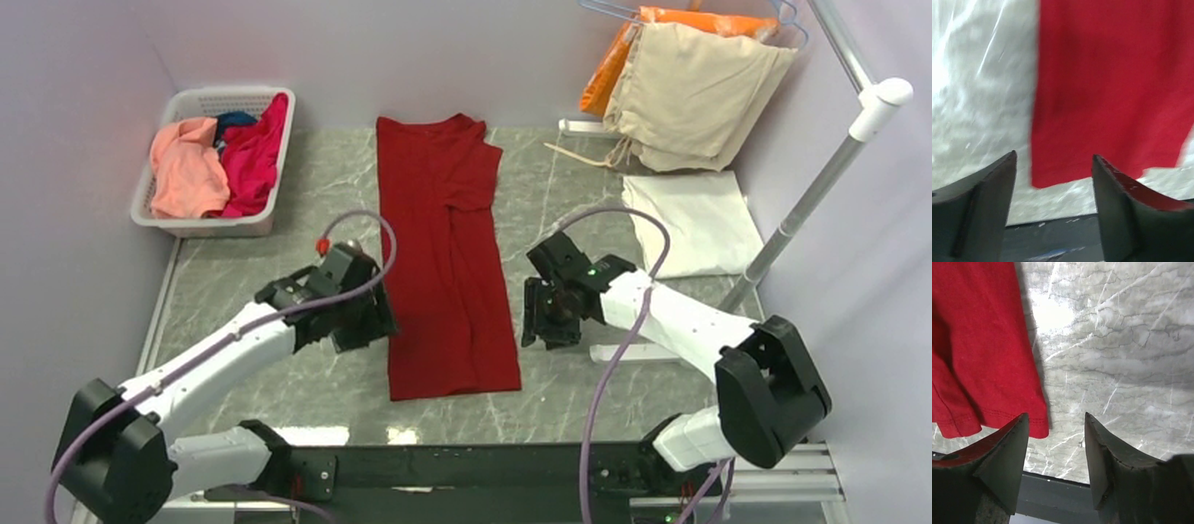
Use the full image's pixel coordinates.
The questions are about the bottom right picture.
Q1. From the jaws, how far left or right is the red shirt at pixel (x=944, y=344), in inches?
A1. From here, 3.7in to the left.

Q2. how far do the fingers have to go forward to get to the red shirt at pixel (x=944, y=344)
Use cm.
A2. About 6.3cm, forward only.

